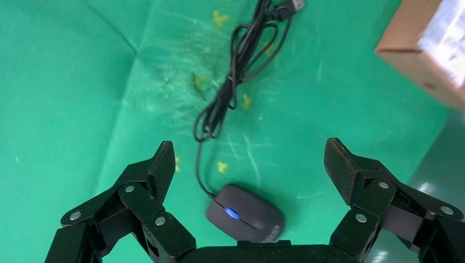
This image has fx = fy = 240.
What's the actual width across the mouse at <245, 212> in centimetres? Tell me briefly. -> The width of the mouse at <245, 212> is 6.4 centimeters.
